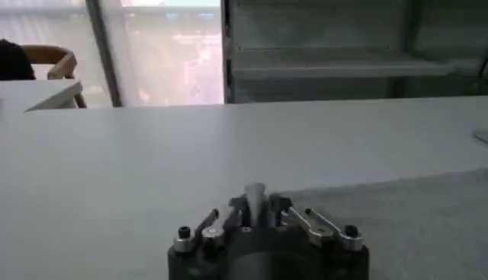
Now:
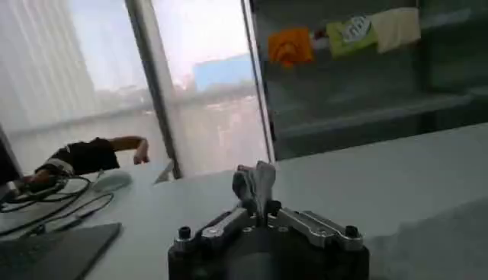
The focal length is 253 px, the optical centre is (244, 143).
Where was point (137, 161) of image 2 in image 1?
[54, 76]
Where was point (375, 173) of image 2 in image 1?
[345, 143]
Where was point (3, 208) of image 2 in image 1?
out of view
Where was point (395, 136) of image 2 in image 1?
[362, 99]
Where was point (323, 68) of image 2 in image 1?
[304, 3]
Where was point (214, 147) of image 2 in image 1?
[164, 79]
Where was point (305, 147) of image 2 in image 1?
[266, 95]
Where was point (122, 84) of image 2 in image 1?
out of view
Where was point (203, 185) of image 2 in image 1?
[95, 124]
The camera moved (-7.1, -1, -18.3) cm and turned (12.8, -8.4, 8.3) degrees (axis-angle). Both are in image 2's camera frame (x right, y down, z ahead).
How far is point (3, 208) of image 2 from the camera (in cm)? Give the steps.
In image 1: out of view, so can't triangulate
Depth by eye ≈ 65.6 cm
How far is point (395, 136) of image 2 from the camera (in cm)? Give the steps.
In image 1: (362, 99)
Lens distortion: small
Corrected for the turn = (362, 99) rotated by (-12.8, 8.4, -8.3) degrees = (403, 134)
Parallax in x = 403 - 395 = 8 px, too small to triangulate
Depth by eye ≈ 155.2 cm
